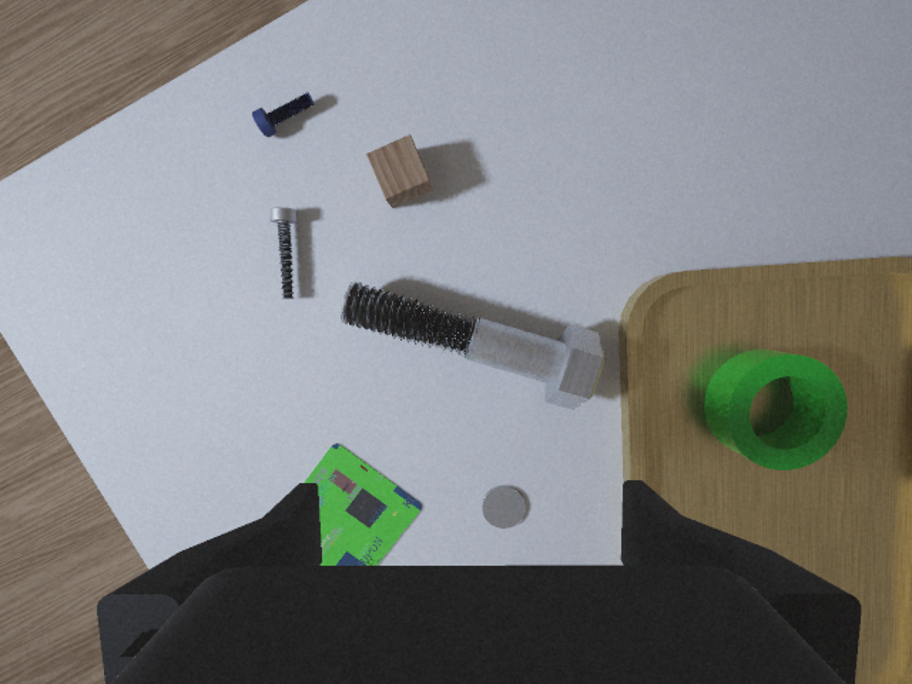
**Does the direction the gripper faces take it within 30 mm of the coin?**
nope

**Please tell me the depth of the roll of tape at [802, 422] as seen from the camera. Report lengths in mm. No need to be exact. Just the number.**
204

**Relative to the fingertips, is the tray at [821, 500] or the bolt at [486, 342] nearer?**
bolt

